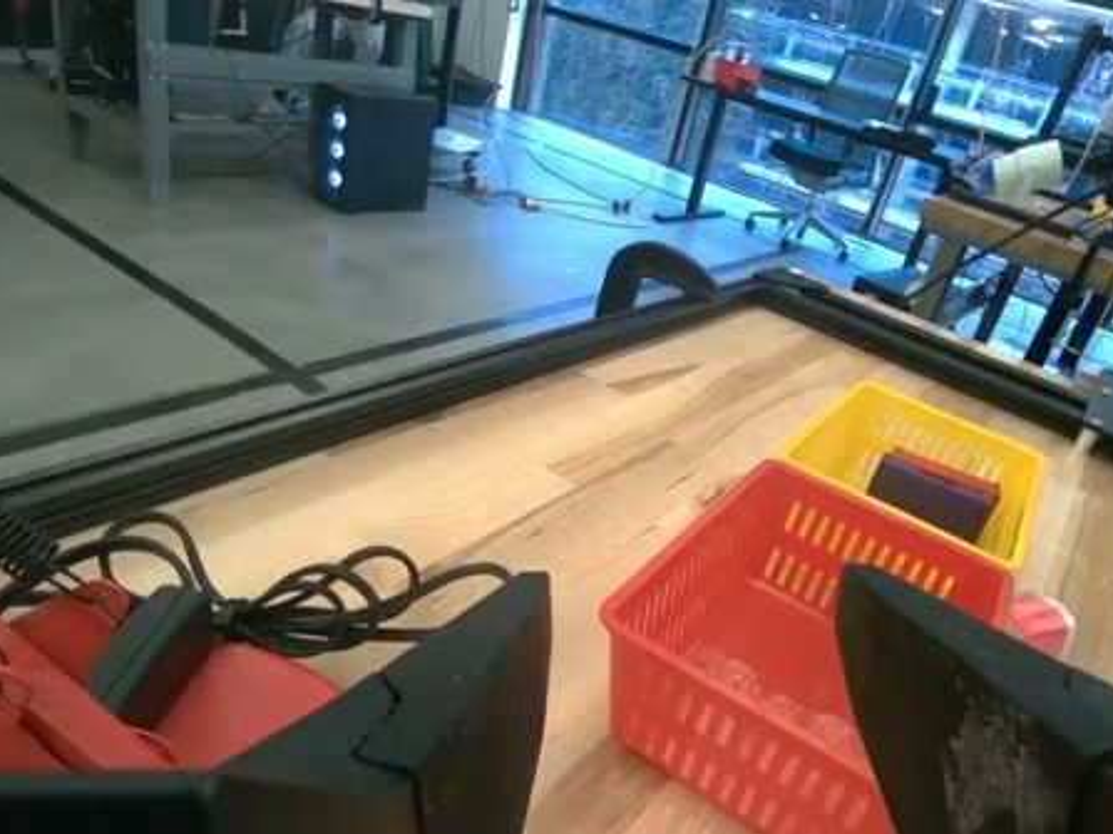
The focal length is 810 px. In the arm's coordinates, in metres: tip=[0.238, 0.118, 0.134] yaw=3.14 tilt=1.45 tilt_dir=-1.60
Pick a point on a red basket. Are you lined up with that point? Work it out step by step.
Red basket: pixel (788, 659)
Where the gripper would land if lowered straight down: below the image
Gap right in the image: about 0.094 m
Gap up in the image: about 0.174 m
Image right, in the arm's axes = (cos(yaw), sin(yaw)) = (cos(3.14), sin(3.14)) = (-1.000, 0.002)
Image up, in the arm's axes = (-sin(yaw), cos(yaw)) = (-0.002, -1.000)
Move = gap right * image right + gap up * image up = 0.094 * (-1.000, 0.002) + 0.174 * (-0.002, -1.000) = (-0.094, -0.174) m
Goal = tip + move = (0.238, 0.118) + (-0.094, -0.174) = (0.144, -0.056) m
Distance to move = sqrt((-0.094)^2 + (-0.174)^2) = 0.198 m
Lined up (within 0.02 m)? 0.198 >= 0.02, so no
